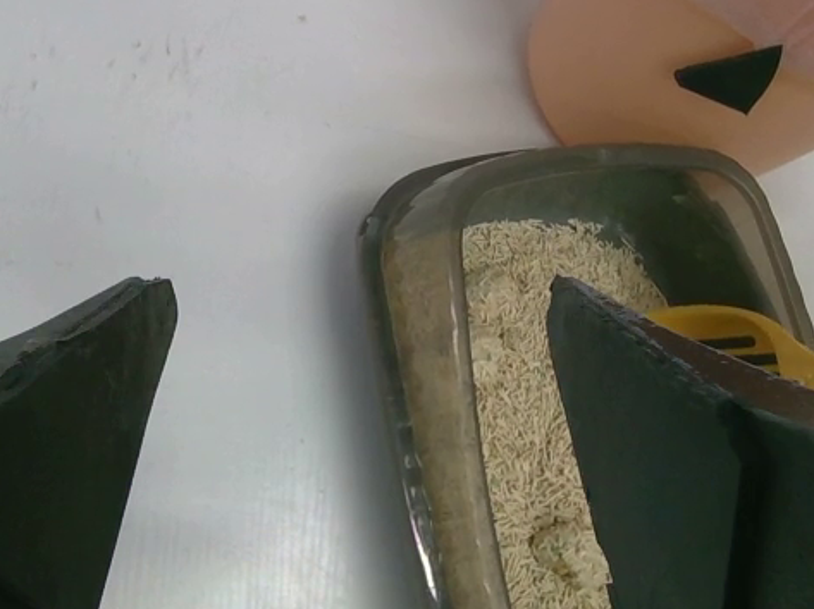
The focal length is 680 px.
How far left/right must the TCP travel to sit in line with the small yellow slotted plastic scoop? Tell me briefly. Roughly 21.9cm right for the small yellow slotted plastic scoop.
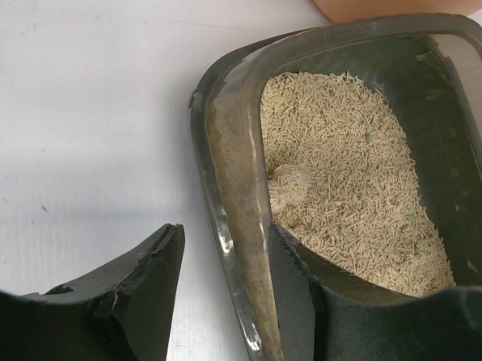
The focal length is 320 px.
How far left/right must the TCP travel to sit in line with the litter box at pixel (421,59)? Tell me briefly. Roughly 18.5cm right for the litter box.
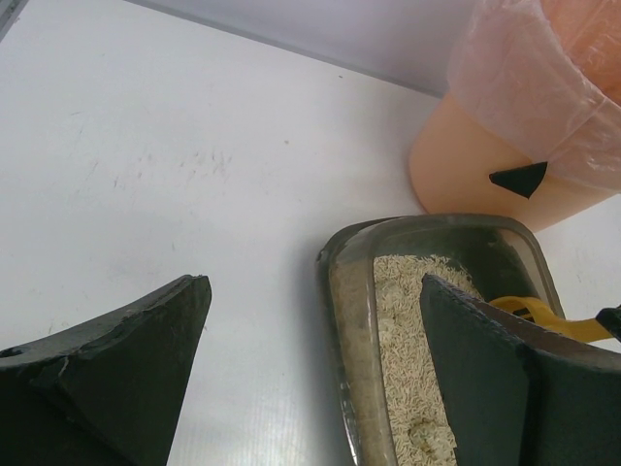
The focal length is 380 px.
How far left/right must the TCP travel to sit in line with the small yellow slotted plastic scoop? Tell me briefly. Roughly 22.4cm right for the small yellow slotted plastic scoop.
